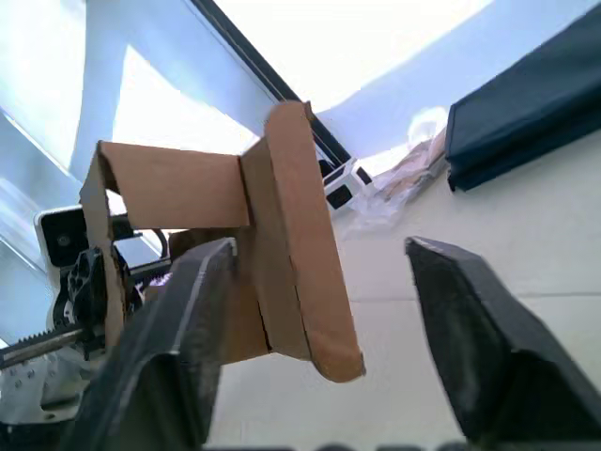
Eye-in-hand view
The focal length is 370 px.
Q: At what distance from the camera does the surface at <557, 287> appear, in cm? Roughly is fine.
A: 25 cm
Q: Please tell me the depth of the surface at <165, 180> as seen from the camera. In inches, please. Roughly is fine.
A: 6 in
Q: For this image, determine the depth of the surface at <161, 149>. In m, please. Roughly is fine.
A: 0.14 m
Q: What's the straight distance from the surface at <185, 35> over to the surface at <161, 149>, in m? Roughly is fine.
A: 0.96 m
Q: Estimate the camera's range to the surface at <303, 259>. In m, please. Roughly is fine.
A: 0.11 m
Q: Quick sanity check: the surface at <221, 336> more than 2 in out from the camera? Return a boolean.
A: True
